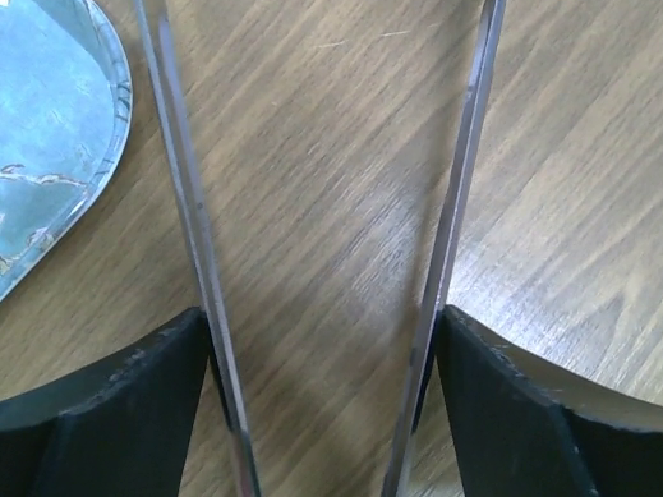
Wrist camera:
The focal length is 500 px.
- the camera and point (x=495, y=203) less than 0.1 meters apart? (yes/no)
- No.
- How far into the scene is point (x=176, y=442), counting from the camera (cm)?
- 12.0 centimeters.
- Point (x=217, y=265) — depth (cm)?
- 15.5 centimeters.
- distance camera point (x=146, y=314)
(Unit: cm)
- 15.3 centimeters.
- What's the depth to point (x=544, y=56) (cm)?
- 16.3 centimeters.
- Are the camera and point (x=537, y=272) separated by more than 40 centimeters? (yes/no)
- No.
